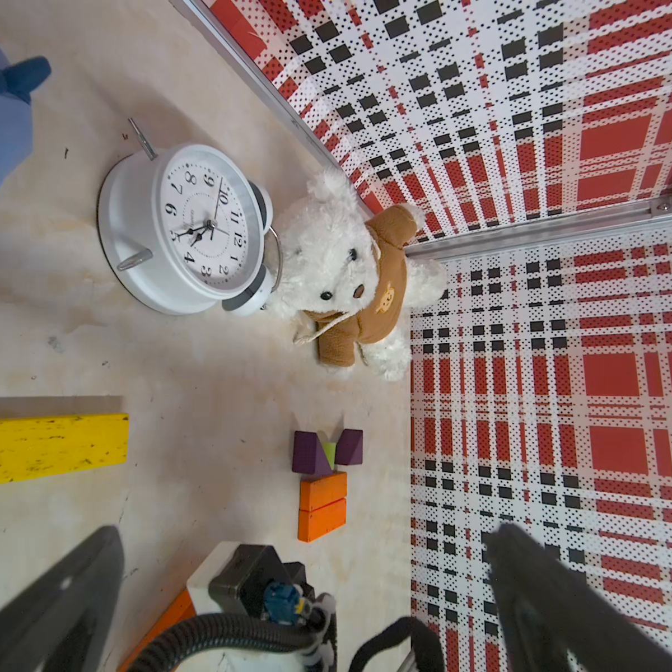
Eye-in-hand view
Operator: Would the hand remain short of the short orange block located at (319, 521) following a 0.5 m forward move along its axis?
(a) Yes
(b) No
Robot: b
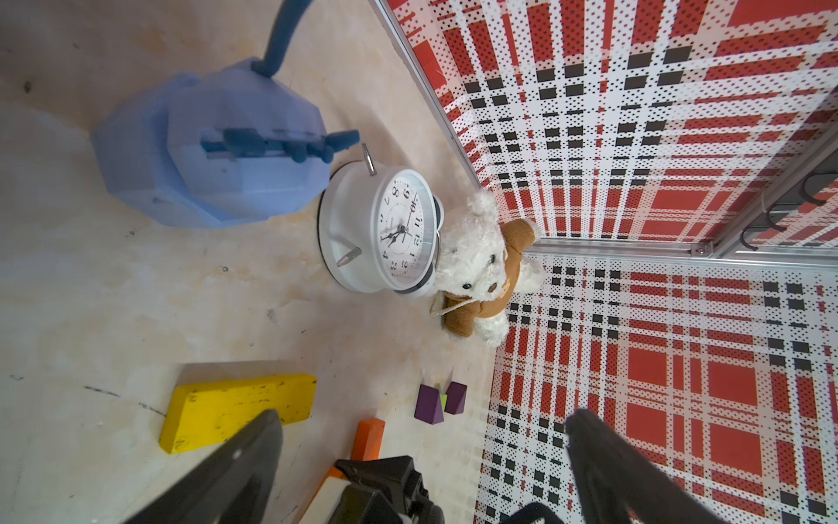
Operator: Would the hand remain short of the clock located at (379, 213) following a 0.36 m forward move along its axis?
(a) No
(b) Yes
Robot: a
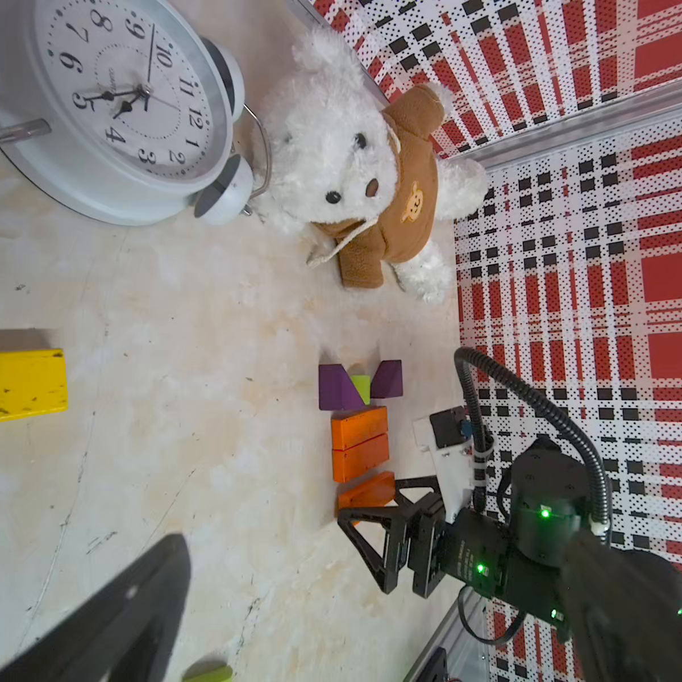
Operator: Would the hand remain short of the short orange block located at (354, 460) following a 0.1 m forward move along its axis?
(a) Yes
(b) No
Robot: a
